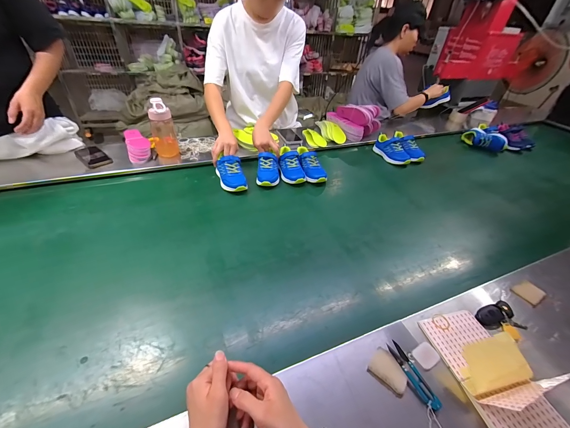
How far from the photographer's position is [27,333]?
47.6cm

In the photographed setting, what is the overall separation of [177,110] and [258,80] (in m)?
1.290

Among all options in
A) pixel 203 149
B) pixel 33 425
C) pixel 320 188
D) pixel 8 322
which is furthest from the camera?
pixel 203 149

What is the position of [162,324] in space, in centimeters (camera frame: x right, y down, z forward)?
(-24.0, 21.6, 50.4)

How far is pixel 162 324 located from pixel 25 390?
20.5 centimetres

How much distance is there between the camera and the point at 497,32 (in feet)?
4.943

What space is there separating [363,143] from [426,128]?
27.38 inches

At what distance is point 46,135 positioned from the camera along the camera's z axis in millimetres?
861

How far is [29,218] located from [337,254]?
0.837 metres

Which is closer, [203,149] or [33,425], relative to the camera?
[33,425]

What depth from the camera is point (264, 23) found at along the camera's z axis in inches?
39.76

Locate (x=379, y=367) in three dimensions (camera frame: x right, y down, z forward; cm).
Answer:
(16.2, 26.2, 43.8)

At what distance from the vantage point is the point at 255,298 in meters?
0.558

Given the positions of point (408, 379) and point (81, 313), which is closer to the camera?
point (408, 379)

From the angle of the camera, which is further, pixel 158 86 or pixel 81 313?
pixel 158 86

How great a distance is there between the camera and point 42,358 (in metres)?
0.448

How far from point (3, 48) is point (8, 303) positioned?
77.0 centimetres

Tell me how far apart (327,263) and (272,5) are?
2.901ft

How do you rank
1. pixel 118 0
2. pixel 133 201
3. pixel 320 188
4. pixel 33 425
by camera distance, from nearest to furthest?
pixel 33 425, pixel 133 201, pixel 320 188, pixel 118 0

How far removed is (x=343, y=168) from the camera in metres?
1.088

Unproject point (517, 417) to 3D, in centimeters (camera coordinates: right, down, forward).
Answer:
(36.0, 31.5, 39.8)

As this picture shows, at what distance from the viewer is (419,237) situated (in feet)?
2.444

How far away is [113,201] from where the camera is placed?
781 mm
